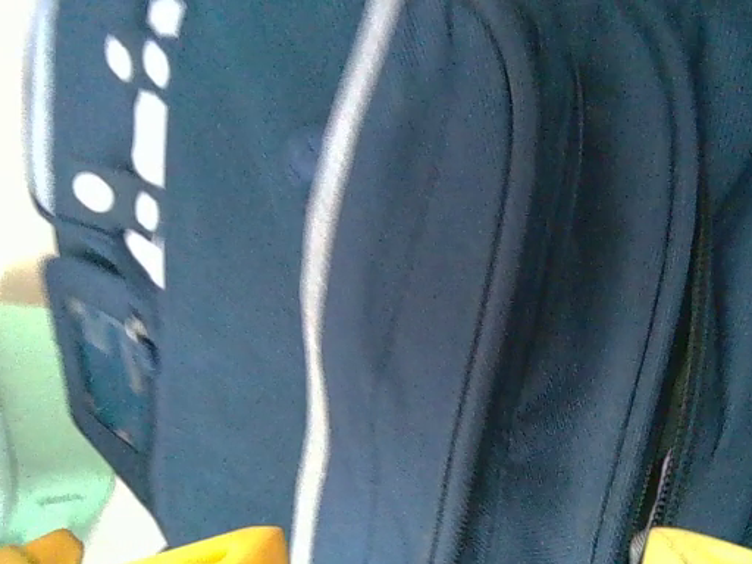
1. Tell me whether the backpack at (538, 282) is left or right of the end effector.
right
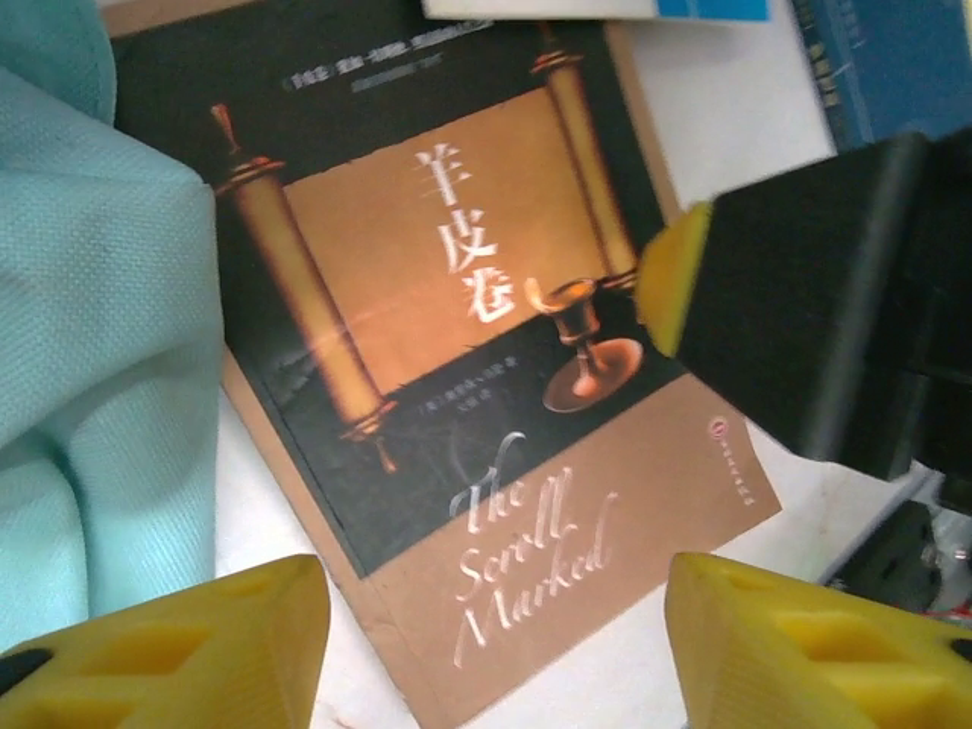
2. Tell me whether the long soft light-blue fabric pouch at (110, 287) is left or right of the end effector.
left
